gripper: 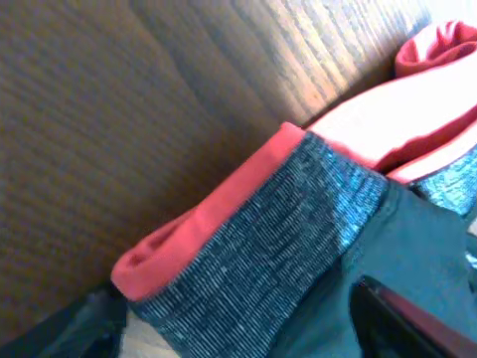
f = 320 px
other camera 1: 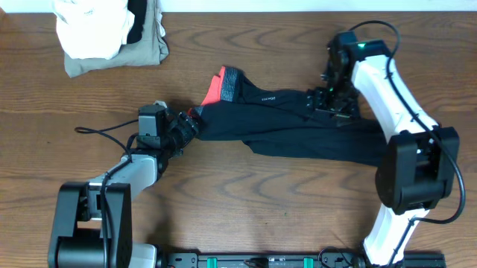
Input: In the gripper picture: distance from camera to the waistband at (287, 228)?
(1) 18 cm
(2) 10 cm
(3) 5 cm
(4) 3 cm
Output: (2) 10 cm
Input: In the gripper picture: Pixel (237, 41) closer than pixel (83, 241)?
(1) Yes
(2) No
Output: (2) No
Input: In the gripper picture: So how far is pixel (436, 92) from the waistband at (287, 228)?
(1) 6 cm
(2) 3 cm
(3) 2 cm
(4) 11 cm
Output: (4) 11 cm
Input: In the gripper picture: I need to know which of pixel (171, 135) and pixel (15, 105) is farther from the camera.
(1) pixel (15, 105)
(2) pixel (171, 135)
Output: (2) pixel (171, 135)
